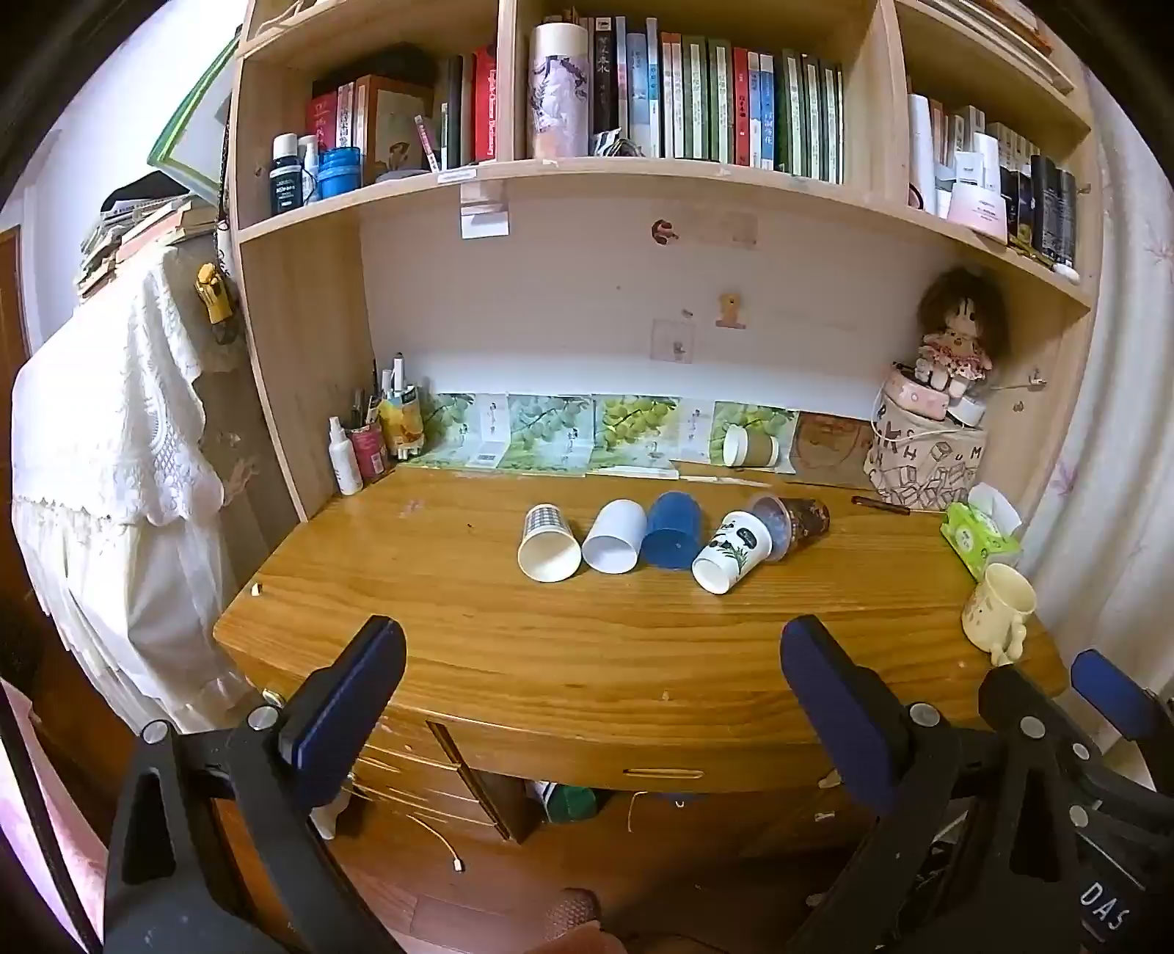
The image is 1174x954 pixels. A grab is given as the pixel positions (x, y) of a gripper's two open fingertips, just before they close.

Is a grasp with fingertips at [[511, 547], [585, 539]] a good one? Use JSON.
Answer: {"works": true}

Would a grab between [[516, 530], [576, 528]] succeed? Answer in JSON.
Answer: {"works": true}

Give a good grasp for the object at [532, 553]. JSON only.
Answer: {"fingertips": [[517, 536], [578, 534]]}

